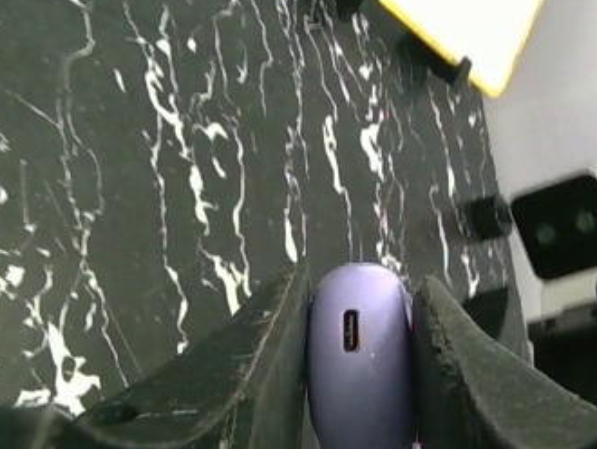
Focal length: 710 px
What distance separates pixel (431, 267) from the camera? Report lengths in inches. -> 21.5
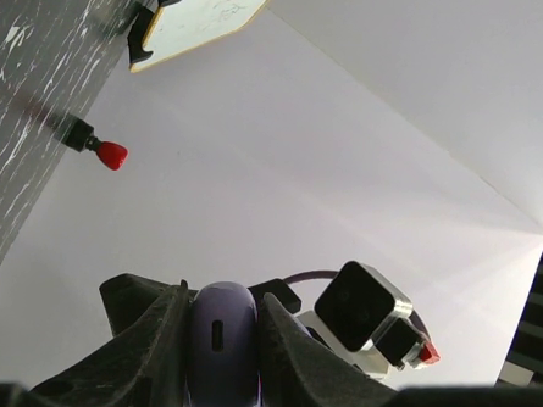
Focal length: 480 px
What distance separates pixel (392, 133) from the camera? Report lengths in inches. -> 36.7
